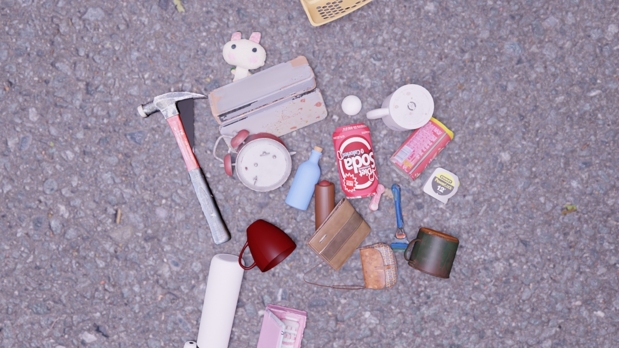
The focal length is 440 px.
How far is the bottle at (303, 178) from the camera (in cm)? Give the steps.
Edges: (319, 147), (294, 208)
Physical span ≈ 13.5 cm
Span in the image = √((319 - 294)² + (208 - 147)²) = 66 px
Distance from the camera = focal length × physical span / span in the image = 440 × 13.5 / 66 = 90.0 cm
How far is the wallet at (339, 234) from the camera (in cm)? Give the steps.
Edges: (358, 212), (321, 258)
Physical span ≈ 11.9 cm
Span in the image = √((358 - 321)² + (258 - 212)²) = 59 px
Distance from the camera = focal length × physical span / span in the image = 440 × 11.9 / 59 = 88.7 cm
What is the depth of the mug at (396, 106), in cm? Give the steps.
Edges: (366, 113), (433, 113)
Physical span ≈ 13.1 cm
Span in the image = 433 - 366 = 67 px
Distance from the camera = focal length × physical span / span in the image = 440 × 13.1 / 67 = 86.0 cm
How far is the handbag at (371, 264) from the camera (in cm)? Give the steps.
Edges: (303, 275), (397, 275)
Physical span ≈ 19.6 cm
Span in the image = 397 - 303 = 94 px
Distance from the camera = focal length × physical span / span in the image = 440 × 19.6 / 94 = 91.7 cm
